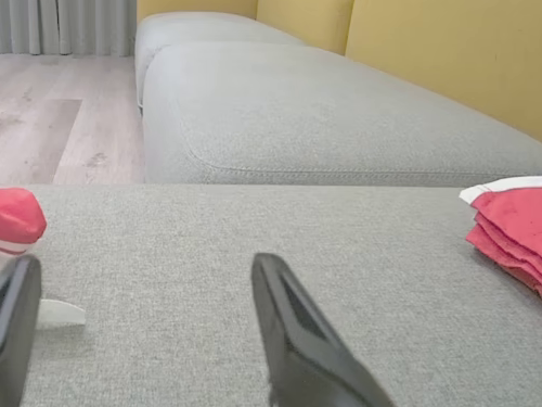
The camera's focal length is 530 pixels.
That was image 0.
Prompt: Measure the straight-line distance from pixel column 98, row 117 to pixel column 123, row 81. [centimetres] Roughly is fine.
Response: About 78 cm

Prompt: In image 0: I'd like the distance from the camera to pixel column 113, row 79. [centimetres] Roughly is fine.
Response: About 283 cm

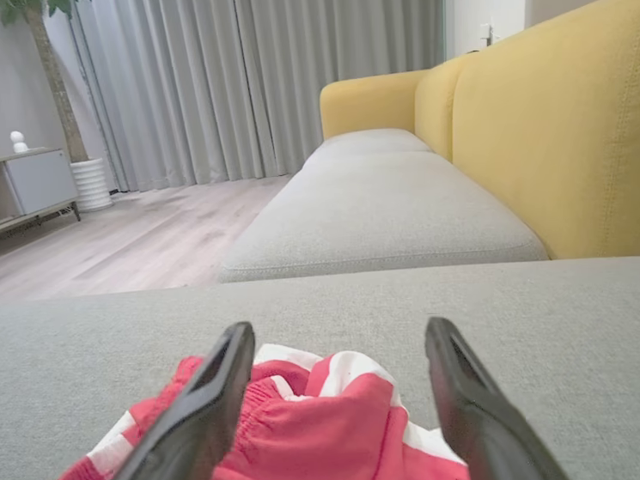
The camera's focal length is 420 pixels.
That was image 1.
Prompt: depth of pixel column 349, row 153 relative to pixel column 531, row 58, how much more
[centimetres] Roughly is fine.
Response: About 95 cm

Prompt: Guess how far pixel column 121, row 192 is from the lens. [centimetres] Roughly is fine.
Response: About 412 cm

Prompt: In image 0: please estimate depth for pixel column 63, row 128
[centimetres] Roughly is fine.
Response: About 189 cm

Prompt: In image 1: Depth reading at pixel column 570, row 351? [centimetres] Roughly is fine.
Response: About 29 cm

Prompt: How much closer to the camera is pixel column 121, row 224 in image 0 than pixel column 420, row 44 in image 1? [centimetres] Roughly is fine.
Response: 322 cm

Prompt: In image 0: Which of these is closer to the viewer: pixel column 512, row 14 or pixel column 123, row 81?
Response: Pixel column 512, row 14

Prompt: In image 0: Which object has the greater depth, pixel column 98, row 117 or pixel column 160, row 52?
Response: Pixel column 98, row 117

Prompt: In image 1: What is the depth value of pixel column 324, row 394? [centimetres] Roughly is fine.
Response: About 21 cm

